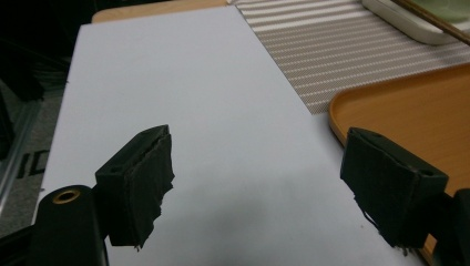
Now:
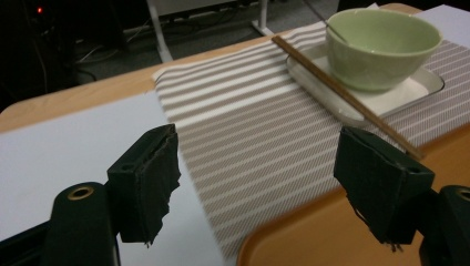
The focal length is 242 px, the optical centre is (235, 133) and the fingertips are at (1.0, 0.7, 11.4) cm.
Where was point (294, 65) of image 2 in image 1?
out of view
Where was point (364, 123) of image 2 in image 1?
[441, 35]
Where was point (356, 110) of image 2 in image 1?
[435, 25]
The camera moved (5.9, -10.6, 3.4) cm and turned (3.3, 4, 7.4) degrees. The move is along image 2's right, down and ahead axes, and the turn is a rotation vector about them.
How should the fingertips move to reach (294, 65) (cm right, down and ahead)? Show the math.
Same point in image 1: out of view, so can't triangulate
Depth ≈ 34.0 cm
Right of the camera = (x - centre x) × depth / focal length = (294 - 235) × 34.0 / 242 = 8.3 cm
Down from the camera = (y - centre y) × depth / focal length = (65 - 133) × 34.0 / 242 = -9.6 cm
Offset = (right, down, depth) - fingertips = (8.3, -9.6, 34.0) - (1.0, 0.7, 11.4) = (7.3, -10.3, 22.6) cm
Between the fingers? no
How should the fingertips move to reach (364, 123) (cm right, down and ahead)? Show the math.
Same point in image 1: (441, 35)
Lens distortion: small
With the camera's turn undone = (441, 35) rotated by (-3.3, -4, -7.4) degrees = (397, 33)
Disparity in y = 33 - 123 = -90 px
Pixels from centre = 33 - 133 = -100 px
Depth = (focal length × move down - pixels from centre × move ahead) / disparity = (242 × (-10.6) - (-100) × 3.4) / (-90) = (-2565.2 - (-340)) / (-90) = -2225.2 / (-90) = 24.7 cm
Right of the camera = (x - centre x) × depth / focal length = (364 - 235) × 24.7 / 242 = 13.2 cm
Down from the camera = (y - centre y) × depth / focal length = (123 - 133) × 24.7 / 242 = -1.0 cm
Offset = (right, down, depth) - fingertips = (13.2, -1.0, 24.7) - (1.0, 0.7, 11.4) = (12.2, -1.7, 13.3) cm
Between the fingers? no
